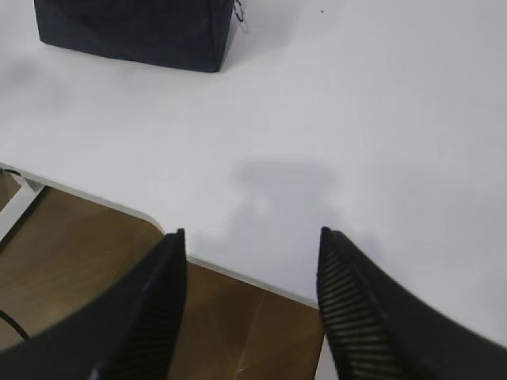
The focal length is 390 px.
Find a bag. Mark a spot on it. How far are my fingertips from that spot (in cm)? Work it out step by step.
Where the fingertips would meet: at (251, 257), depth ~ 12.1 cm
Bag: at (169, 33), depth ~ 45.5 cm
Ahead = object depth - fingertip depth = 45.5 - 12.1 = 33.4 cm
Right of the fingertips ~ -9.8 cm
Down from the fingertips ~ -19.1 cm
Total distance = sqrt(ahead**2 + right**2 + down**2) = sqrt(33.4**2 + (-9.8)**2 + (-19.1)**2) = 39.7 cm
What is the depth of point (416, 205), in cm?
41.2
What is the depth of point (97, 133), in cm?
43.9
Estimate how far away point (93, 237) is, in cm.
135.3
